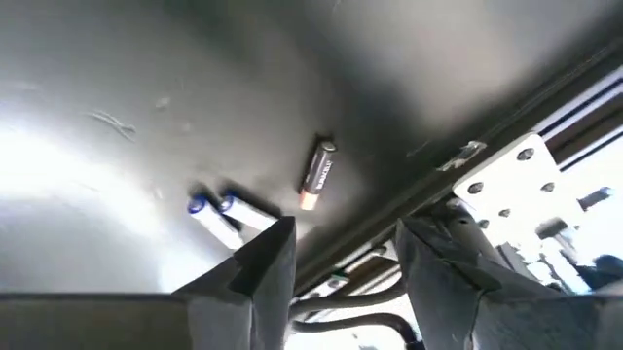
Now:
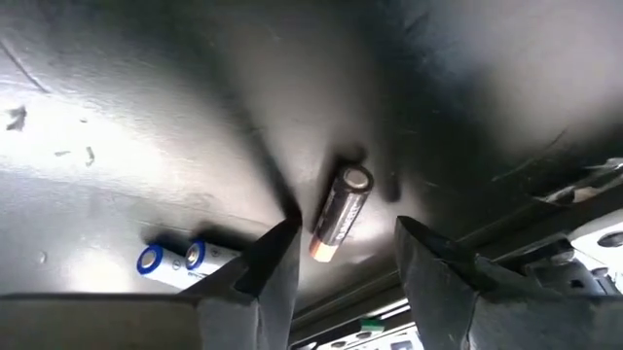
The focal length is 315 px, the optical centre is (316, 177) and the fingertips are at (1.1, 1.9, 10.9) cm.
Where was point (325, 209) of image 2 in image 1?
[310, 168]
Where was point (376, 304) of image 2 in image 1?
[341, 255]
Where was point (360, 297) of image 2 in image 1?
[331, 254]
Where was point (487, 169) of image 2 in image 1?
[403, 147]
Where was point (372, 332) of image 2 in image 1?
[339, 280]
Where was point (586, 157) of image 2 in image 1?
[458, 141]
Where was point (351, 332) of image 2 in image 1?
[324, 281]
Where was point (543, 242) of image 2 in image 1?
[441, 193]
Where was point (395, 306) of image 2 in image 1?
[355, 257]
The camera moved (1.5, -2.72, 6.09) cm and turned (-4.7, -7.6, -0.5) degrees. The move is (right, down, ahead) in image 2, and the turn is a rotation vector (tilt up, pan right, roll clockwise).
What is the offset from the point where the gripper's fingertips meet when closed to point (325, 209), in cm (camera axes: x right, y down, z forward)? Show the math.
In image 1: (310, 168)
Lens distortion: small
With the camera's turn undone = (310, 168) rotated by (4.7, 7.6, 0.5) degrees = (352, 142)
Shift in y = 142 - 209 = -67 px
Pixels from centre = 142 - 177 = -35 px
Depth = (focal length * move down - pixels from centre * move ahead) / shift = (315 * (-2.72) - (-35) * 6.09) / (-67) = (-856.8 - (-213.15)) / (-67) = -643.65 / (-67) = 9.6 cm
Right of the camera = (x - centre x) * depth / focal length = (325 - 316) * 9.6 / 315 = 0.3 cm
Down from the camera = (y - centre y) * depth / focal length = (209 - 177) * 9.6 / 315 = 1.0 cm
Offset = (right, down, depth) - fingertips = (0.3, 1.0, 9.6) - (1.1, 1.9, 10.9) = (-0.8, -0.9, -1.3) cm
Would closing now pinch that exact spot? maybe
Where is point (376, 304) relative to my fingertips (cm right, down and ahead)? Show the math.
In image 1: (341, 255)
Lens distortion: small
With the camera's turn undone = (341, 255) rotated by (4.7, 7.6, 0.5) degrees = (382, 230)
Shift in y = 230 - 304 = -74 px
Pixels from centre = 230 - 177 = 53 px
Depth = (focal length * move down - pixels from centre * move ahead) / shift = (315 * (-2.72) - 53 * 6.09) / (-74) = (-856.8 - 322.77) / (-74) = -1179.57 / (-74) = 15.9 cm
Right of the camera = (x - centre x) * depth / focal length = (376 - 316) * 15.9 / 315 = 3.0 cm
Down from the camera = (y - centre y) * depth / focal length = (304 - 177) * 15.9 / 315 = 6.4 cm
Offset = (right, down, depth) - fingertips = (3.0, 6.4, 15.9) - (1.1, 1.9, 10.9) = (1.9, 4.5, 5.0) cm
Would closing now pinch that exact spot? no
